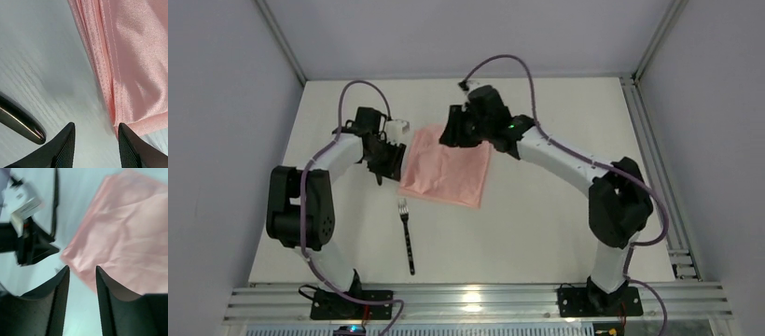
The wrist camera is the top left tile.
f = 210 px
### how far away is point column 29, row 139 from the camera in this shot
It's about 177 mm away.

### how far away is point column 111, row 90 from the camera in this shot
It's about 173 mm away.

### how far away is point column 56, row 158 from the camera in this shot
It's about 85 mm away.

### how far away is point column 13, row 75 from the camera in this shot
It's about 160 mm away.

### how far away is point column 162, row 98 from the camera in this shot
It's about 179 mm away.

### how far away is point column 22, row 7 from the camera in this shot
It's about 145 mm away.

